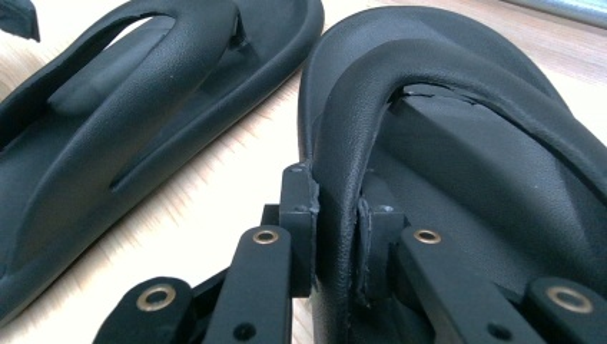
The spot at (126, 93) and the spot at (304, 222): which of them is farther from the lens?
spot at (126, 93)
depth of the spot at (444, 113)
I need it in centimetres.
14
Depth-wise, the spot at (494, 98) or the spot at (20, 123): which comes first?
spot at (494, 98)
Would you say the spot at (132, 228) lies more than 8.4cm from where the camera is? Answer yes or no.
Yes
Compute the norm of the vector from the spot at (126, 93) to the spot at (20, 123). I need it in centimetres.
10
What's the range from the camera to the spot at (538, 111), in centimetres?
10
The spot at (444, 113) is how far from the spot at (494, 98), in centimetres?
4
